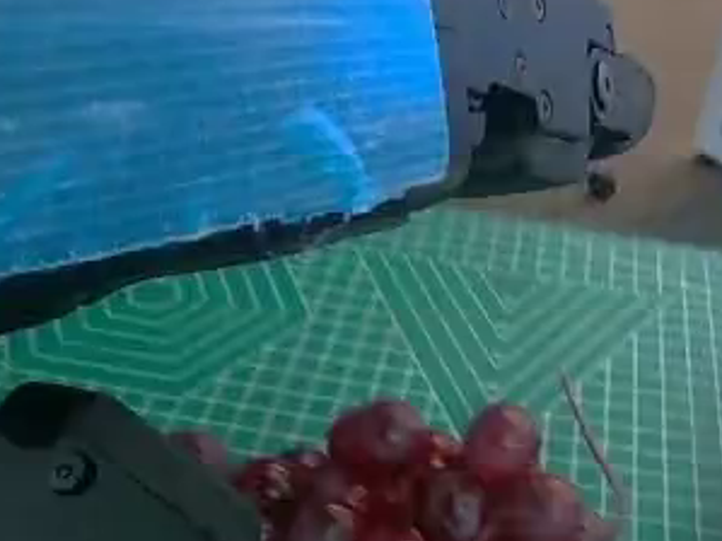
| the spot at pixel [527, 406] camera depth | 0.308 meters |
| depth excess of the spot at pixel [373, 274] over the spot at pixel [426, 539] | 0.179 meters |
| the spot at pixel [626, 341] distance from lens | 0.341 meters |
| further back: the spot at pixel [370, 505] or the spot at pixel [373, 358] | the spot at pixel [373, 358] |
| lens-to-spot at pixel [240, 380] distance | 0.315 meters |
